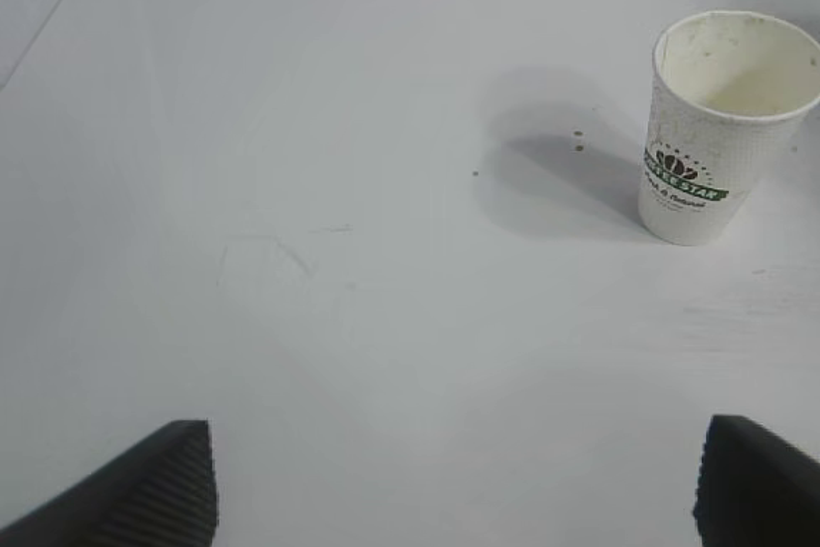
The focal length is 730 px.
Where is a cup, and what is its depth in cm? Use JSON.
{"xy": [742, 76], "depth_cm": 40.7}
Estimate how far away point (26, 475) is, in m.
0.367
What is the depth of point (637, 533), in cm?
35.1
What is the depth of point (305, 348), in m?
0.408
